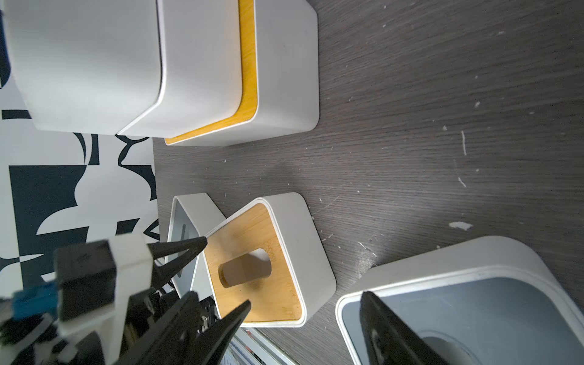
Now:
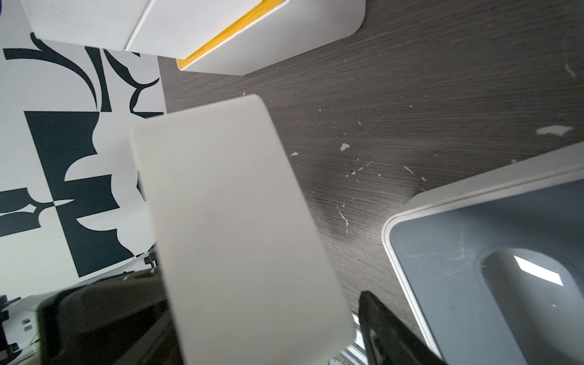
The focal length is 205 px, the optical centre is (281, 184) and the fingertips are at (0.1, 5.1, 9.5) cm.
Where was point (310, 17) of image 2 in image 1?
[272, 125]
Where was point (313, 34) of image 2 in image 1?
[278, 130]
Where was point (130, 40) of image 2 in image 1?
[121, 130]
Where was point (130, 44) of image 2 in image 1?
[121, 132]
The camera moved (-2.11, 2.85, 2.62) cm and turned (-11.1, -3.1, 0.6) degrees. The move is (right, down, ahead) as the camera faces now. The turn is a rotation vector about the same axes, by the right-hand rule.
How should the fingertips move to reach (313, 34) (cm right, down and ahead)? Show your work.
Match in image 1: (278, 130)
Lens distortion: small, but non-square pixels can throw off triangulation
Depth ≈ 18.4 cm
Right of the camera ≈ 2.9 cm
Down from the camera ≈ -12.6 cm
From the fingertips = (right, down, depth) − fingertips = (2.9, -12.6, 18.4) − (0.1, 5.1, 9.5) = (2.8, -17.7, 8.9) cm
Between the fingers? no
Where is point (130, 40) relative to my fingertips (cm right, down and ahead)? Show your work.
Match in image 1: (121, 130)
Lens distortion: small, but non-square pixels can throw off triangulation
Depth ≈ 17.5 cm
Right of the camera ≈ -12.9 cm
Down from the camera ≈ -11.5 cm
From the fingertips = (right, down, depth) − fingertips = (-12.9, -11.5, 17.5) − (0.1, 5.1, 9.5) = (-13.0, -16.6, 8.0) cm
Between the fingers? no
